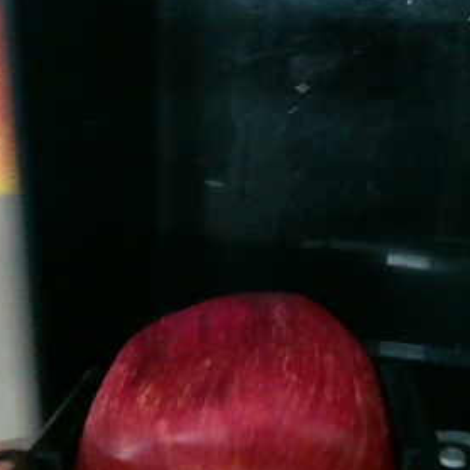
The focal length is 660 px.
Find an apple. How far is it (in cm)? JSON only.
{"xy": [239, 431], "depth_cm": 11.6}
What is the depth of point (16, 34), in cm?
15.8
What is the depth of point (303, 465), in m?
0.115
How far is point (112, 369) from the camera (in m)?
0.137
